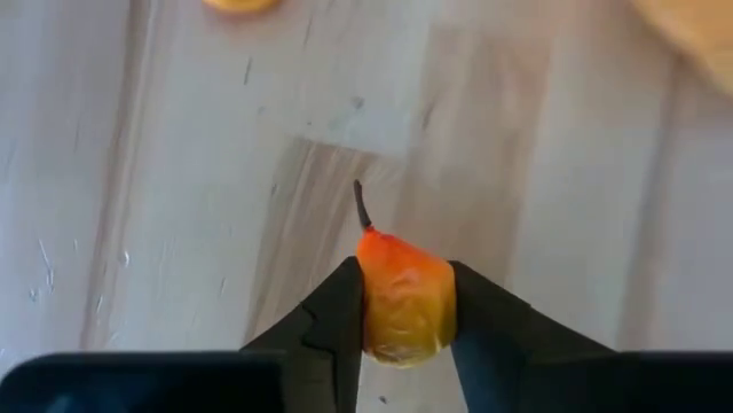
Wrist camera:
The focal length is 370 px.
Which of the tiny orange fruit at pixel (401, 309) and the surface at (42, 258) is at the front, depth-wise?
The tiny orange fruit at pixel (401, 309) is closer to the camera.
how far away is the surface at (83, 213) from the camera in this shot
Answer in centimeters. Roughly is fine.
Approximately 13 centimeters.
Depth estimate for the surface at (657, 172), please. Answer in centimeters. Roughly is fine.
13 centimeters, roughly.
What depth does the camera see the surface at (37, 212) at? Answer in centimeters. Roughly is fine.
The depth is 13 centimeters.
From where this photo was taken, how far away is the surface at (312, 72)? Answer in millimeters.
Maybe 128 millimeters.
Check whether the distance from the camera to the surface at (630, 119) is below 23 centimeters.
yep
